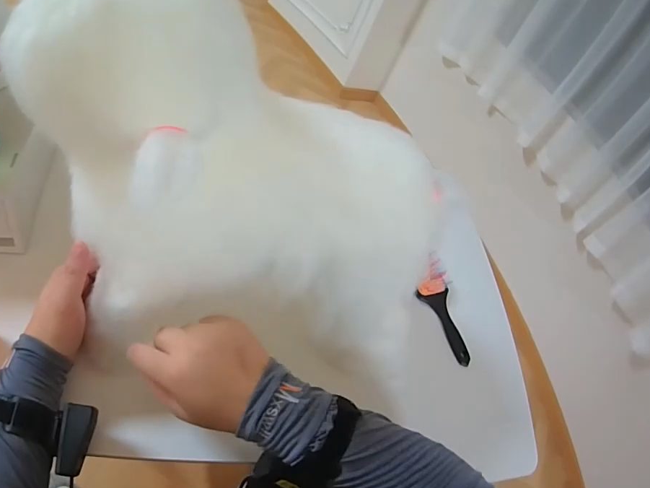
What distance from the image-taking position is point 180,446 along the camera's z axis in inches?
15.78

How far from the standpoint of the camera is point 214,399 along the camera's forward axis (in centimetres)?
32.8

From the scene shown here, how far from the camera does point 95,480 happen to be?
92.0 centimetres

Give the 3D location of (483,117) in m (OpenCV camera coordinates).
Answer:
(0.754, -0.593, 1.919)

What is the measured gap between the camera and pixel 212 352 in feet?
1.089

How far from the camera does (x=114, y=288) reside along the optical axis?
34.9 cm

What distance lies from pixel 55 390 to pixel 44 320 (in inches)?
2.70

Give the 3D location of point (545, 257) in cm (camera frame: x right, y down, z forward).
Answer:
(95.1, 1.5, 173.4)

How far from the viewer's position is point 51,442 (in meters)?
0.305

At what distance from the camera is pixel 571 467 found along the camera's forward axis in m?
1.508

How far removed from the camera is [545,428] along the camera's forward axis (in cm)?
160.5

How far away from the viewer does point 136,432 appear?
0.392 m

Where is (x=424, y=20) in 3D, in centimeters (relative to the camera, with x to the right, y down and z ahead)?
(57.3, -114.8, 206.2)

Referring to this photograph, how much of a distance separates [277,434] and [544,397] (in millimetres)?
1708
